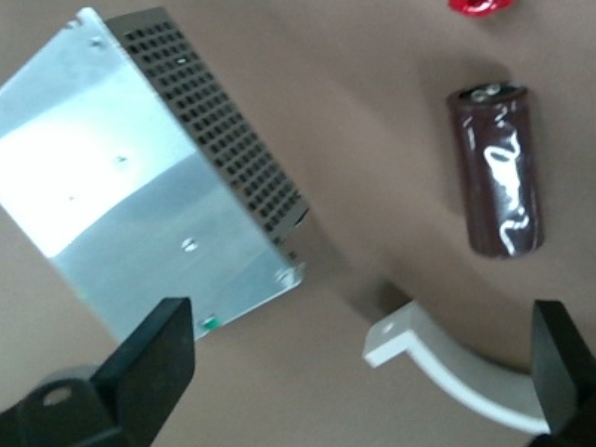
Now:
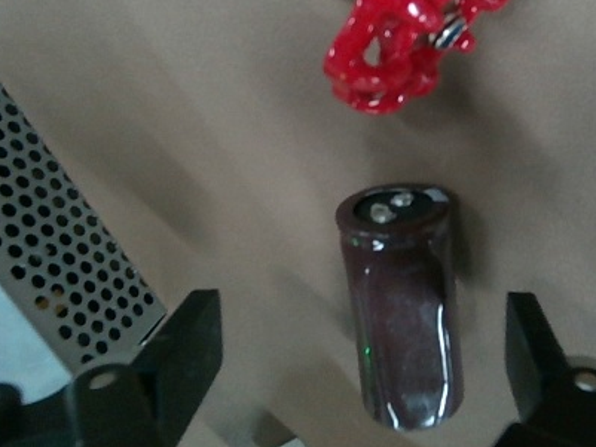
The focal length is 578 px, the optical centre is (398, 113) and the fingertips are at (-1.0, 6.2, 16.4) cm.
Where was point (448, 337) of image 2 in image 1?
[532, 186]
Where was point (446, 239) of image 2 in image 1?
[529, 112]
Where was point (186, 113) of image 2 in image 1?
[326, 44]
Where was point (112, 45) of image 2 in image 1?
out of view
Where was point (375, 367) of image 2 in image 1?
[481, 207]
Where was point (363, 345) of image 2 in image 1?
[472, 192]
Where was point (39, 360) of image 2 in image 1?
[240, 222]
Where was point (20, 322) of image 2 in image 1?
[224, 195]
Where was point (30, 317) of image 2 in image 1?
[230, 190]
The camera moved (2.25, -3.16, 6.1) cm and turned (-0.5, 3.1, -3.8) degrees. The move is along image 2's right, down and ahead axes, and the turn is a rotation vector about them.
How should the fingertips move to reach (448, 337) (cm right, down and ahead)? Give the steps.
Match in image 1: (532, 186)
Lens distortion: small
With the camera's turn undone = (532, 186) rotated by (0.5, -3.1, 3.8) degrees = (494, 188)
Parallax in y = 188 - 337 = -149 px
Pixels from centre = 188 - 113 = 75 px
Depth = (focal length * move down - pixels from centre * move ahead) / parallax = (578 * (-3.16) - 75 * 6.1) / (-149) = (-1826.48 - 457.5) / (-149) = -2283.98 / (-149) = 15.3 cm
Right of the camera = (x - centre x) * depth / focal length = (448 - 398) * 15.3 / 578 = 1.3 cm
Down from the camera = (y - centre y) * depth / focal length = (337 - 113) * 15.3 / 578 = 5.9 cm
From the fingertips = (right, down, depth) - fingertips = (1.3, 5.9, 15.3) - (-1.0, 6.2, 16.4) = (2.3, -0.3, -1.1) cm
If I closed now, would that point be between the fingertips? maybe
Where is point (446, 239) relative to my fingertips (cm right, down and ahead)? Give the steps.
Match in image 1: (529, 112)
Lens distortion: small
With the camera's turn undone = (529, 112) rotated by (0.5, -3.1, 3.8) degrees = (496, 115)
Parallax in y = 115 - 239 = -124 px
Pixels from centre = 115 - 113 = 2 px
Depth = (focal length * move down - pixels from centre * move ahead) / parallax = (578 * (-3.16) - 2 * 6.1) / (-124) = (-1826.48 - 12.2) / (-124) = -1838.68 / (-124) = 14.8 cm
Right of the camera = (x - centre x) * depth / focal length = (446 - 398) * 14.8 / 578 = 1.2 cm
Down from the camera = (y - centre y) * depth / focal length = (239 - 113) * 14.8 / 578 = 3.2 cm
From the fingertips = (right, down, depth) - fingertips = (1.2, 3.2, 14.8) - (-1.0, 6.2, 16.4) = (2.2, -3.0, -1.6) cm
If I closed now, would that point be between the fingertips? no
